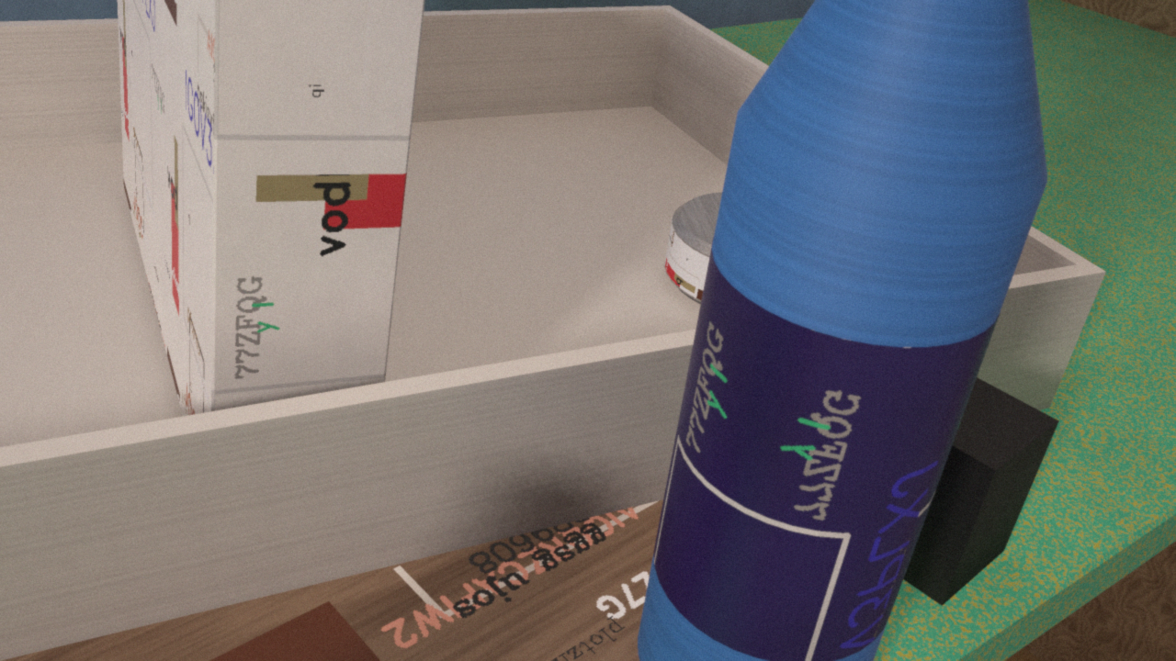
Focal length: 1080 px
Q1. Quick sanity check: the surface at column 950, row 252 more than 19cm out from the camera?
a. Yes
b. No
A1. a.

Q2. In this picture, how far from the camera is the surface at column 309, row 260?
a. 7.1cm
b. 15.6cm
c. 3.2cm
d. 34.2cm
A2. d.

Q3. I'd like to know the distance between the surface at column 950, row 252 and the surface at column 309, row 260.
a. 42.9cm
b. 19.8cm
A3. b.

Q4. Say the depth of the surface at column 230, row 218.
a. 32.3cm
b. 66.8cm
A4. a.

